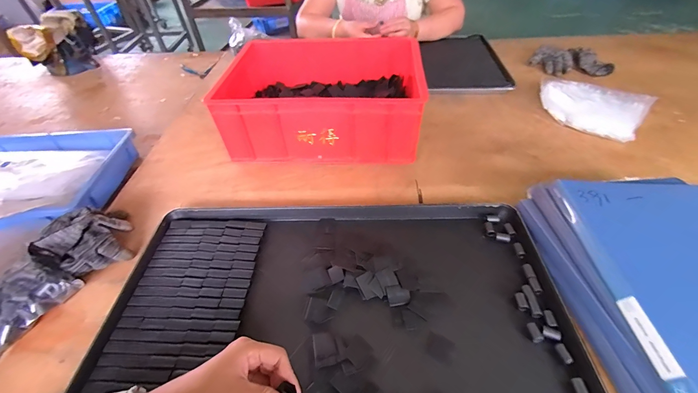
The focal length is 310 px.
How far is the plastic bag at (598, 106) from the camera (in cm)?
73.4
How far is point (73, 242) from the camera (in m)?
0.455
